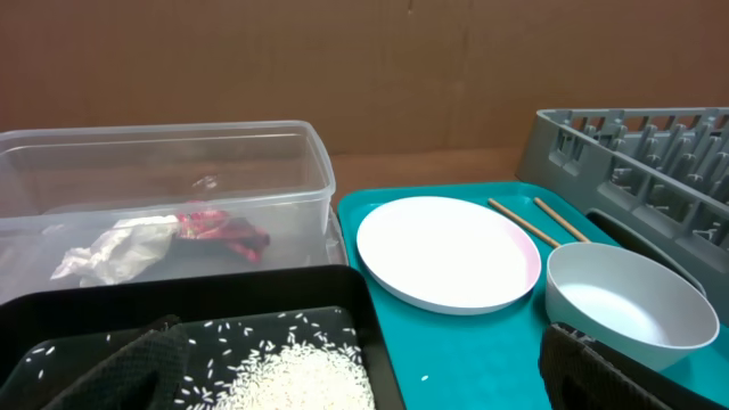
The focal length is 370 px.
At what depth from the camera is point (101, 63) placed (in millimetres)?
493

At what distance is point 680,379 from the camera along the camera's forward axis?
0.284 metres

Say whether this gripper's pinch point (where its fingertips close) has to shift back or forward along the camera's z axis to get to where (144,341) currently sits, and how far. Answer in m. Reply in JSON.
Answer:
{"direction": "back", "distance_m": 0.018}

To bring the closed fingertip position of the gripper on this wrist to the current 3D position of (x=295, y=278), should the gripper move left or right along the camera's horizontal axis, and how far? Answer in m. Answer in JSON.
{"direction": "left", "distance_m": 0.058}

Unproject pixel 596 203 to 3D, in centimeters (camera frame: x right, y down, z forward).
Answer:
(28.1, -0.4, 44.9)

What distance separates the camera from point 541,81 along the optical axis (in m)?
0.648

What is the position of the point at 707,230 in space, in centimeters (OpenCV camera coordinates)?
(31.6, 2.3, 33.9)

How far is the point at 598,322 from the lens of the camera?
0.261 m

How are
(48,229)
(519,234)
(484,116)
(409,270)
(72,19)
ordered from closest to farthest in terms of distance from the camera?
(48,229)
(409,270)
(519,234)
(72,19)
(484,116)

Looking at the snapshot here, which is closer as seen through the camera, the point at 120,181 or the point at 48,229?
the point at 48,229

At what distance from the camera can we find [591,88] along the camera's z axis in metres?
0.679

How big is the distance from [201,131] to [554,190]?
1.535ft

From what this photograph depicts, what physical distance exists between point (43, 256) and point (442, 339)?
32.0cm

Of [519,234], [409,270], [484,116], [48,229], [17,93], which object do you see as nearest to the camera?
[48,229]

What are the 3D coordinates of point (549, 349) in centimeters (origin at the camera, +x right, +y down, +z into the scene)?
(4.6, 3.6, 9.2)

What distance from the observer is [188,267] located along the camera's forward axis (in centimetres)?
30.1

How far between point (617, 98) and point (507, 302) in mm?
602

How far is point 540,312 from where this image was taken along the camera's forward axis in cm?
33.5

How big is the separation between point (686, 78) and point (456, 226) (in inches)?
25.63

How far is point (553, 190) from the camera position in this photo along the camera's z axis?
522 mm

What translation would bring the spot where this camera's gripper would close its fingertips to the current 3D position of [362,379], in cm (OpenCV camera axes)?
(-0.2, 9.3, 17.4)

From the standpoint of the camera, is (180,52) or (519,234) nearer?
(519,234)

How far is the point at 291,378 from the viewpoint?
0.266 m

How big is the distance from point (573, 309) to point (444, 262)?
13.2 centimetres

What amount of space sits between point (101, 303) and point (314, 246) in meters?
0.169

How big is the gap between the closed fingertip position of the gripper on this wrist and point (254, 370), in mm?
212

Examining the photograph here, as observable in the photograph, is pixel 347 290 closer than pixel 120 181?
Yes
